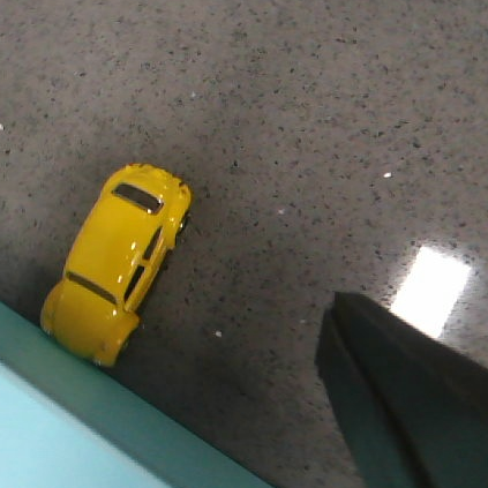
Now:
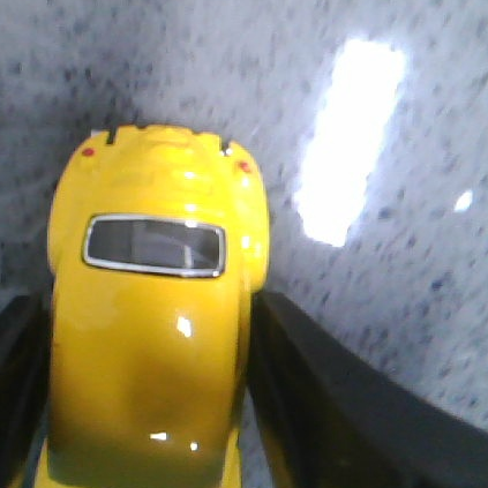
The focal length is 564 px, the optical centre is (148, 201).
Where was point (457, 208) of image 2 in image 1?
[276, 213]
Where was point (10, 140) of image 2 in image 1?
[104, 147]
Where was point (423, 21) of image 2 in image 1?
[275, 136]
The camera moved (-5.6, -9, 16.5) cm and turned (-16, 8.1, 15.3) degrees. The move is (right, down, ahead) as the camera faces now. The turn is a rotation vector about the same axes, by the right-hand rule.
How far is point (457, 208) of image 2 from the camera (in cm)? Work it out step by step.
Same point in image 1: (276, 213)
Lens distortion: small
Corrected for the turn = (276, 213) rotated by (16, -8.1, -15.3) degrees = (175, 31)
Shift in x = 175 − 457 = -282 px
Pixels from centre = 175 − 148 = 27 px
Depth = (focal length × move right − pixels from centre × move ahead) / shift = (564 × (-5.6) − 27 × 16.5) / (-282) = (-3158.4 − 445.5) / (-282) = -3603.9 / (-282) = 12.8 cm
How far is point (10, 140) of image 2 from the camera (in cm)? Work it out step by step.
Same point in image 1: (104, 147)
Lens distortion: small
Corrected for the turn = (104, 147) rotated by (16, -8.1, -15.3) degrees = (-19, 4)
Shift in y = 4 − 140 = -136 px
Pixels from centre = 4 − 201 = -197 px
Depth = (focal length × move down − pixels from centre × move ahead) / shift = (564 × (-9) − (-197) × 16.5) / (-136) = (-5076 − (-3250.5)) / (-136) = -1825.5 / (-136) = 13.4 cm
